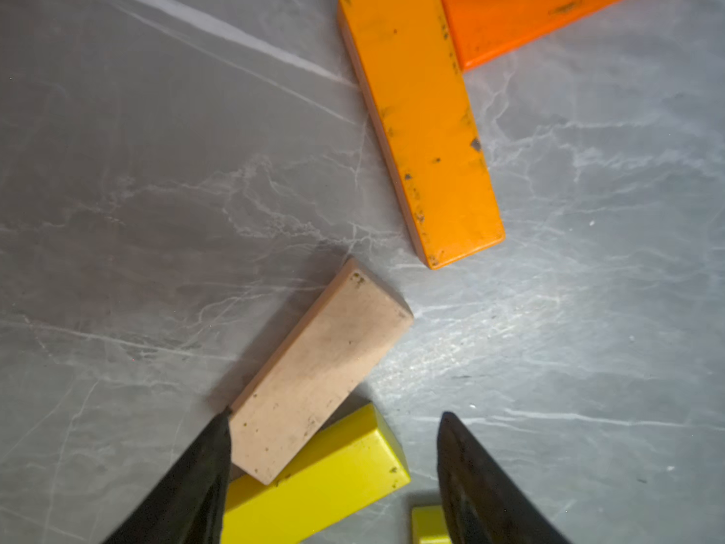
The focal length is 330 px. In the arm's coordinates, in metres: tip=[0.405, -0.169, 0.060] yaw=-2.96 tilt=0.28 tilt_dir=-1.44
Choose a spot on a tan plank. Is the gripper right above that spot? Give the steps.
Tan plank: at (358, 318)
Spot straight below the gripper: (335, 376)
Offset right in the image ≈ 0.008 m
Offset up in the image ≈ 0.021 m
Image right, in the arm's axes = (cos(yaw), sin(yaw)) = (cos(-2.96), sin(-2.96)) = (-0.984, -0.181)
Image up, in the arm's axes = (-sin(yaw), cos(yaw)) = (0.181, -0.984)
Move = offset right × image right + offset up × image up = 0.008 × (-0.984, -0.181) + 0.021 × (0.181, -0.984) = (-0.004, -0.022) m
Target = tip + move = (0.405, -0.169) + (-0.004, -0.022) = (0.401, -0.191) m
Distance to move = √((-0.004)² + (-0.022)²) = 0.022 m
Lined up (within 0.02 m)? 0.022 ≥ 0.02, so no
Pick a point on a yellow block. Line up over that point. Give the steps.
Yellow block: at (393, 25)
Spot straight below the gripper: (335, 376)
Offset right in the image ≈ 0.018 m
Offset up in the image ≈ 0.110 m
Image right, in the arm's axes = (cos(yaw), sin(yaw)) = (cos(-2.96), sin(-2.96)) = (-0.984, -0.181)
Image up, in the arm's axes = (-sin(yaw), cos(yaw)) = (0.181, -0.984)
Move = offset right × image right + offset up × image up = 0.018 × (-0.984, -0.181) + 0.110 × (0.181, -0.984) = (0.002, -0.111) m
Target = tip + move = (0.405, -0.169) + (0.002, -0.111) = (0.407, -0.280) m
Distance to move = √(0.002² + (-0.111)²) = 0.111 m
Lined up to begin with (within 0.02 m)? 0.111 ≥ 0.02, so no
